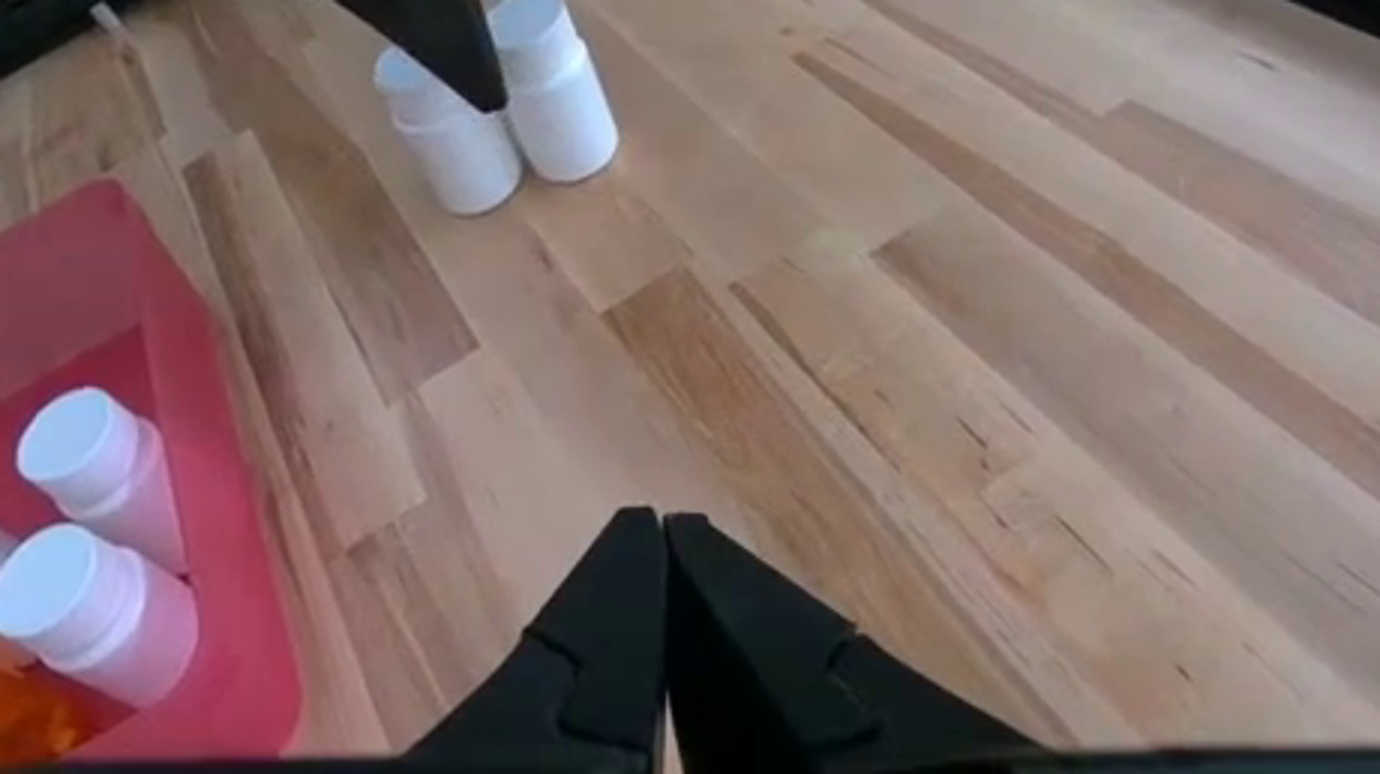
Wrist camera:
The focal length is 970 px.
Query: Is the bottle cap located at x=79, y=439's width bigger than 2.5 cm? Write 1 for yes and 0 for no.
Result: 1
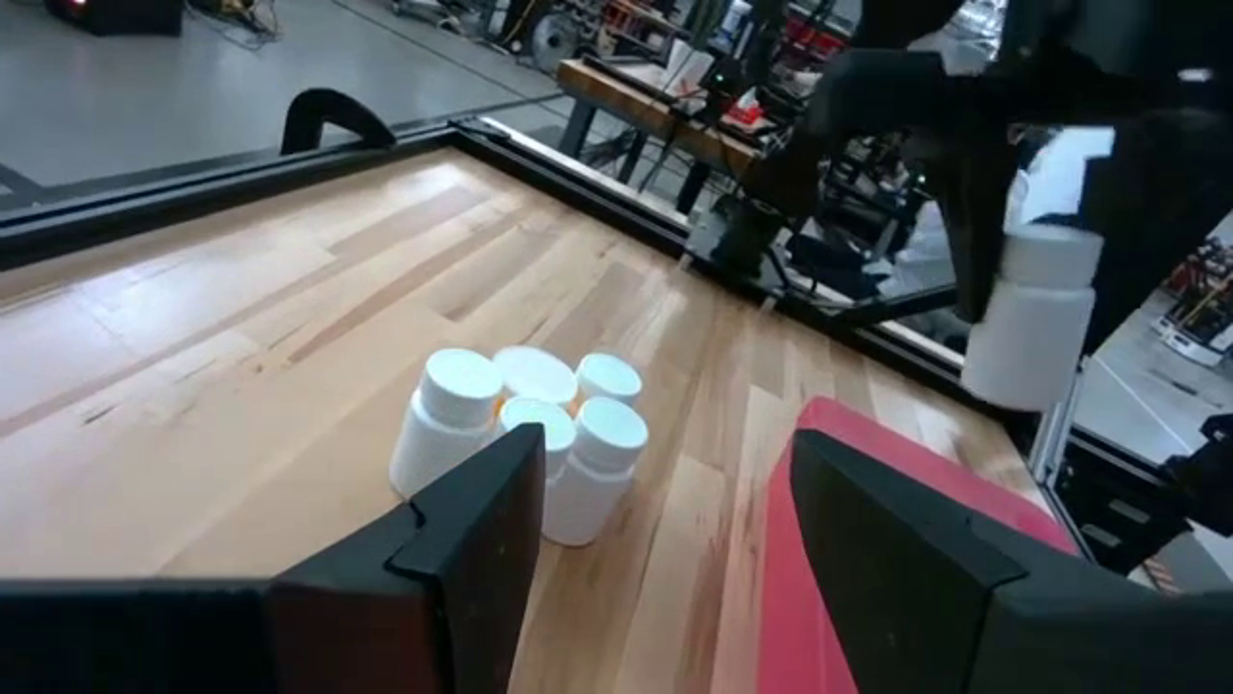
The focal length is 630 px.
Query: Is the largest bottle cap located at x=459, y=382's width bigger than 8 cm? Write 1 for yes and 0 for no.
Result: 0
